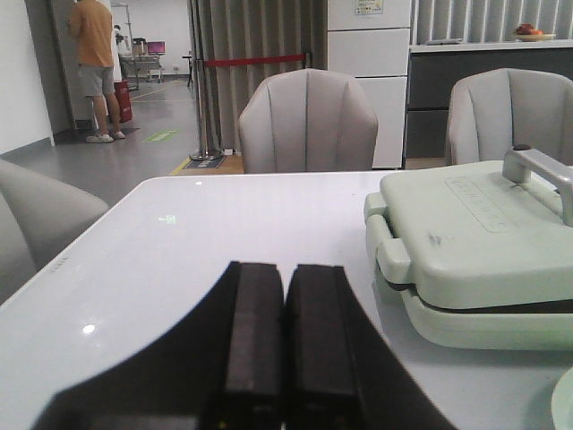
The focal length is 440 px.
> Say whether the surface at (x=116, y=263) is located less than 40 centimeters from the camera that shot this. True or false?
False.
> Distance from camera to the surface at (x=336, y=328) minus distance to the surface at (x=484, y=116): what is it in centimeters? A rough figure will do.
-122 centimeters.
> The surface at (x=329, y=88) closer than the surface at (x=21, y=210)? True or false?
False.
